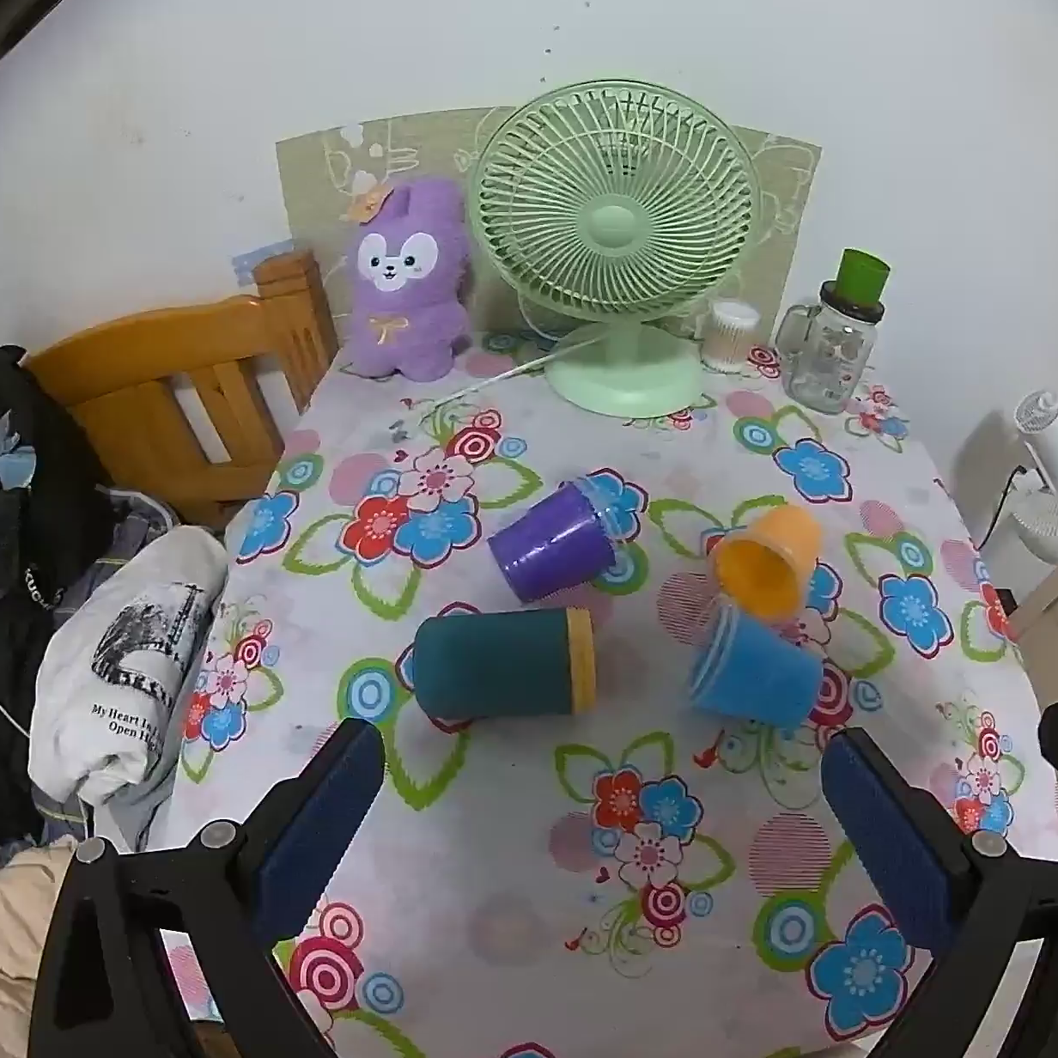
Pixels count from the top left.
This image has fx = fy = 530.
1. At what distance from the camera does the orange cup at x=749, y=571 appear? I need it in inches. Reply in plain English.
Around 15.0 inches.
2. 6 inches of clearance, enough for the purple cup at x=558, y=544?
yes
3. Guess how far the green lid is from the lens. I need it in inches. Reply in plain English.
Looks like 16.5 inches.
